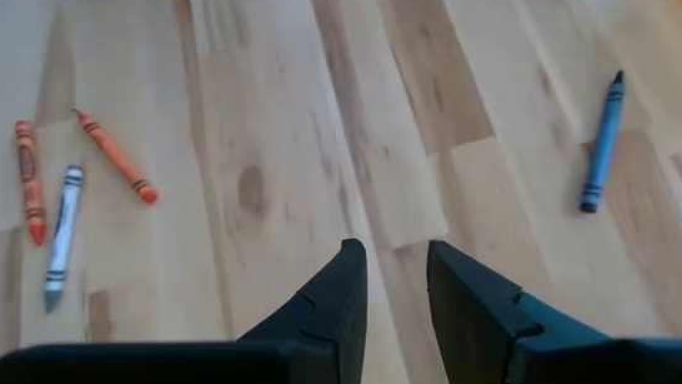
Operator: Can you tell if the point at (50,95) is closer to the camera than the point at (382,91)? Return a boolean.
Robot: False
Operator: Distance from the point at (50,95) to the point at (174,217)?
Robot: About 144 mm
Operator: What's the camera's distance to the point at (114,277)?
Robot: About 256 mm
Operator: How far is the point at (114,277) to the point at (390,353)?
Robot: About 174 mm
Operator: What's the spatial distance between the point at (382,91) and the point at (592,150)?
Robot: About 131 mm
